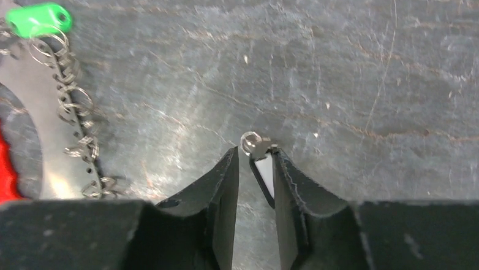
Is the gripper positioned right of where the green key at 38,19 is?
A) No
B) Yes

B)

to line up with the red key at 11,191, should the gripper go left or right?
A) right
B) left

B)

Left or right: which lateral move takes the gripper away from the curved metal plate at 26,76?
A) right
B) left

A)

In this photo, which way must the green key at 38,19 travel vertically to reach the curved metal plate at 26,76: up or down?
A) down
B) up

A)

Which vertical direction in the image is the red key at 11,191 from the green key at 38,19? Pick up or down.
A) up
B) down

B)

